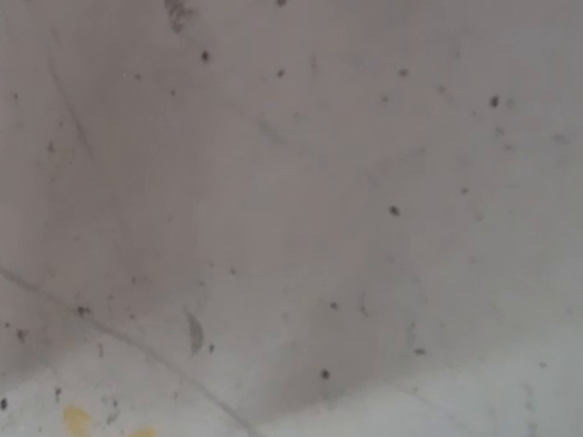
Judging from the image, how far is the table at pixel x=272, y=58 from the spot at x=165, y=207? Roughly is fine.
30mm.
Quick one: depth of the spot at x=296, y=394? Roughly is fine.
121mm.
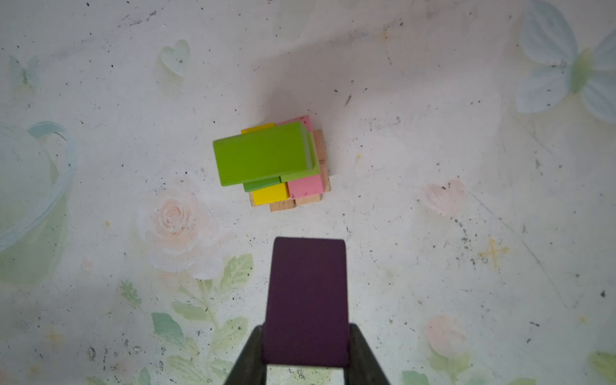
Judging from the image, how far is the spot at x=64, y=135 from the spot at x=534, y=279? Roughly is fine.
514mm.
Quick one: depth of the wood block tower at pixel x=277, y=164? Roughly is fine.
153mm.
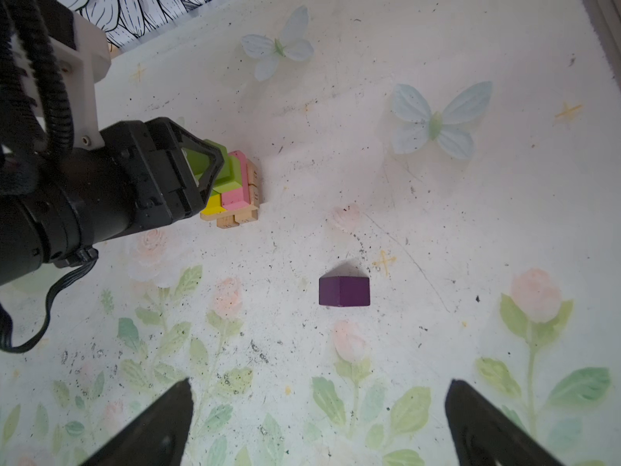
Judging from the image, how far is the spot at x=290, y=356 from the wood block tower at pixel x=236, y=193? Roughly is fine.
185mm.
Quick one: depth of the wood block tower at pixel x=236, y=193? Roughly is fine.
302mm.
